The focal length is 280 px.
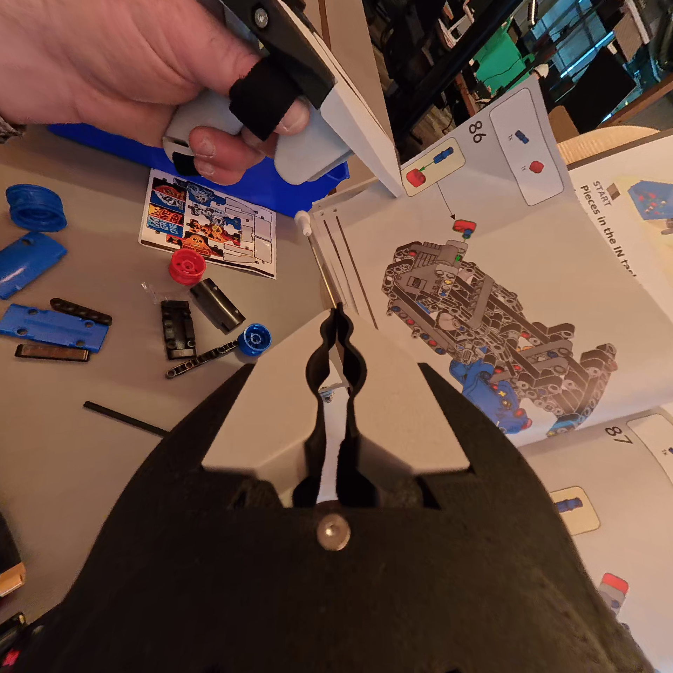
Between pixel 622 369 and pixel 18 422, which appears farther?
pixel 18 422

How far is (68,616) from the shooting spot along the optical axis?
1.70 inches

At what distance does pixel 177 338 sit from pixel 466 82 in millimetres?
2551

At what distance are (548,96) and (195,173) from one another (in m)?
3.235

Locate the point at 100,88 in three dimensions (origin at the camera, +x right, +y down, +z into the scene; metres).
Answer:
(-0.124, -0.130, 0.149)

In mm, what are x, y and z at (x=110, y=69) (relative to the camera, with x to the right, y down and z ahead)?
(-110, -130, 138)

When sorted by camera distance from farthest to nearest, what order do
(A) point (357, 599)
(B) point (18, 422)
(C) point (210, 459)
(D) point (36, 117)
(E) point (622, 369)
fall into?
1. (B) point (18, 422)
2. (D) point (36, 117)
3. (E) point (622, 369)
4. (C) point (210, 459)
5. (A) point (357, 599)

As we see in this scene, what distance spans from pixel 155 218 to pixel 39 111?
0.141m

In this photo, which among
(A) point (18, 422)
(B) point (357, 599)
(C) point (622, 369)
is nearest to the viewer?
(B) point (357, 599)

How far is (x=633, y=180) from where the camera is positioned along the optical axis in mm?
162

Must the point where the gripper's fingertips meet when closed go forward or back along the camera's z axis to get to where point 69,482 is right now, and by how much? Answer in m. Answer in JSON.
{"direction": "forward", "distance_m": 0.042}

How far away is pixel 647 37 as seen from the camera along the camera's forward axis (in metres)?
1.306

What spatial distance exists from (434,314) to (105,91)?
0.211 meters

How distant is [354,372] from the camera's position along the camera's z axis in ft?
0.339

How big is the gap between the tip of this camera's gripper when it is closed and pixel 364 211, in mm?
70

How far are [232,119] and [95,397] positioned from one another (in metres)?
0.221

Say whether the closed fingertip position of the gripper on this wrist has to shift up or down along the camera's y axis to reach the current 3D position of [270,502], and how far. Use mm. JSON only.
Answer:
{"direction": "down", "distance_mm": 48}

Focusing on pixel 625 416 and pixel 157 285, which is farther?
pixel 157 285

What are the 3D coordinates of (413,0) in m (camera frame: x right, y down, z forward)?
(0.511, -2.235, 1.877)

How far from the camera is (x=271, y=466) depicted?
0.064 m

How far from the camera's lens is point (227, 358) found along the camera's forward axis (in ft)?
0.948

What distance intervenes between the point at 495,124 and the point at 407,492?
0.186 meters

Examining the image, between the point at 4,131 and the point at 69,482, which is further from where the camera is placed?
the point at 69,482

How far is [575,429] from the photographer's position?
4.97 inches

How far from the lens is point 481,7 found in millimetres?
2013

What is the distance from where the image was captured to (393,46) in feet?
6.446

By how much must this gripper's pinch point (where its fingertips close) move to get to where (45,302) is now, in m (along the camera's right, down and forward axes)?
(-0.226, -0.012, 0.066)
